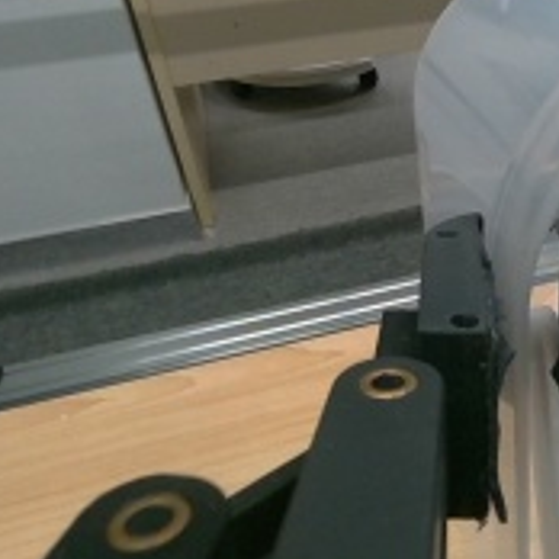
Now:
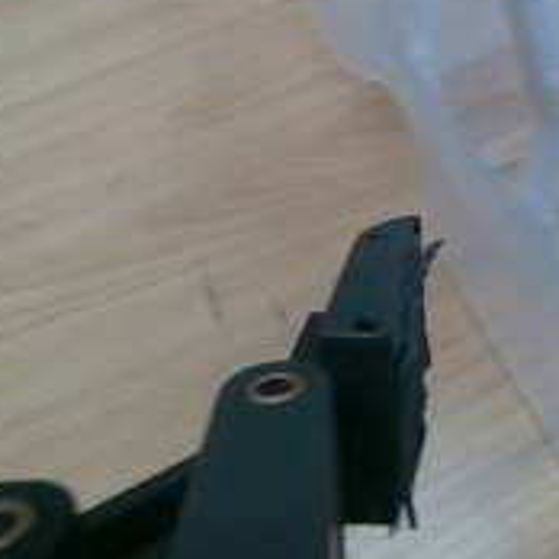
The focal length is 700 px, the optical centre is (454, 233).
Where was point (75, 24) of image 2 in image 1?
hidden
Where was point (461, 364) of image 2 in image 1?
out of view
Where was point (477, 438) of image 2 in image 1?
out of view
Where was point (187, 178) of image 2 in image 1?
out of view
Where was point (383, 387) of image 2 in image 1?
on the gripper
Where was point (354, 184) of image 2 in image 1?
out of view
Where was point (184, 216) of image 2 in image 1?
out of view
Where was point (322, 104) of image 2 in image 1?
out of view
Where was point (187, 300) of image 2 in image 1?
out of view
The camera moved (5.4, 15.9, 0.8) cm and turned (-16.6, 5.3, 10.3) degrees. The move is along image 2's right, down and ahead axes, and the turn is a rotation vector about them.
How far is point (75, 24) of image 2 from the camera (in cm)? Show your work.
Match in image 1: hidden, so can't triangulate
Estimated depth ≈ 34.7 cm
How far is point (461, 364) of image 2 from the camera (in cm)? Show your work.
Match in image 1: out of view, so can't triangulate
Estimated depth ≈ 23.3 cm
